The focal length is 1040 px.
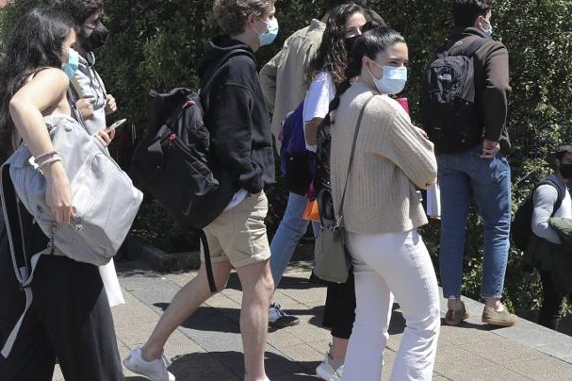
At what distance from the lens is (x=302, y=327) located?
608 centimetres

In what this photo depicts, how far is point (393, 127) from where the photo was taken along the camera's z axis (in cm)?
399

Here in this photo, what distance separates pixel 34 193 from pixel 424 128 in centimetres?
292

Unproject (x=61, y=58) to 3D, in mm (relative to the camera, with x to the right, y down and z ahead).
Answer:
(-763, -448, 3588)

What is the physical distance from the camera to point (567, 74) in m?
9.43

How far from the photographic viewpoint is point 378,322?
4.21 m

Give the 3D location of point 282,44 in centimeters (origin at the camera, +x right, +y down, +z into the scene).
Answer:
(-3, -115, 821)

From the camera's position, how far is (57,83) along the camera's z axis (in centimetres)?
349

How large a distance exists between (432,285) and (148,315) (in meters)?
2.73

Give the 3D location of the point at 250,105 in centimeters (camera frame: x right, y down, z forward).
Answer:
(-15, -36, 443)

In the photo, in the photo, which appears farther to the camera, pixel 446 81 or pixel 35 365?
pixel 446 81

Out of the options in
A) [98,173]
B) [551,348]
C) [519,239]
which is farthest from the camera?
[519,239]

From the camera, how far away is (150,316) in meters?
6.38

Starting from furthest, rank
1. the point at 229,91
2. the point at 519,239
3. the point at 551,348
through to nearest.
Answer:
the point at 519,239 → the point at 551,348 → the point at 229,91

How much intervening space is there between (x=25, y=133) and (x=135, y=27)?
17.2ft

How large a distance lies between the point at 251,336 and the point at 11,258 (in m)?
1.30

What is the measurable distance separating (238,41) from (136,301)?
2.66 meters

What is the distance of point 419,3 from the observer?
8802mm

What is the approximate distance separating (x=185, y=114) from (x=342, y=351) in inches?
58.1

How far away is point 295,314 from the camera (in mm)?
6329

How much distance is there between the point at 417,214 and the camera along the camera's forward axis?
13.7 feet

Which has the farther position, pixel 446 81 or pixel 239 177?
pixel 446 81

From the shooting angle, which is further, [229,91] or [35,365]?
[229,91]
